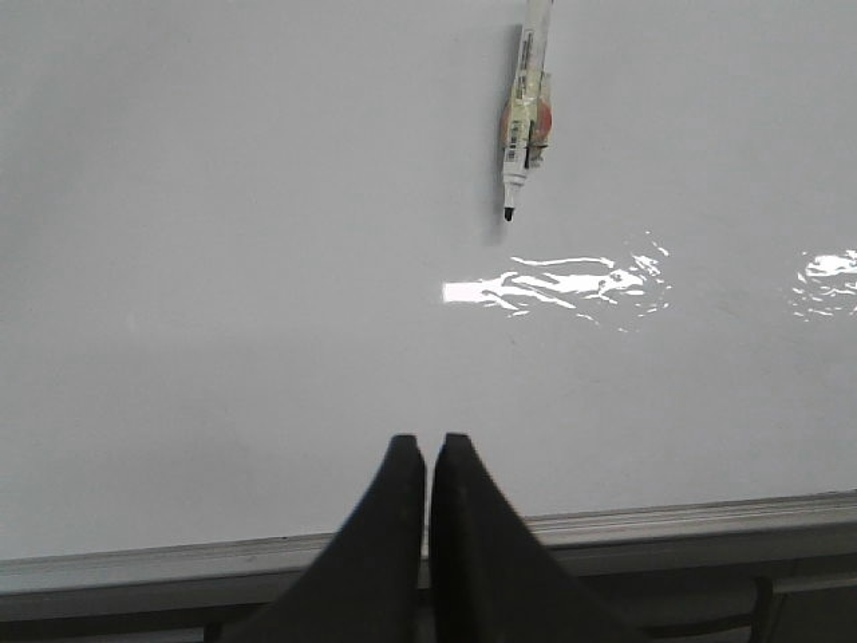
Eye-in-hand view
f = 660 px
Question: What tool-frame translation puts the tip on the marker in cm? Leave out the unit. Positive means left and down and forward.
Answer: [-5.9, -3.7, 29.0]

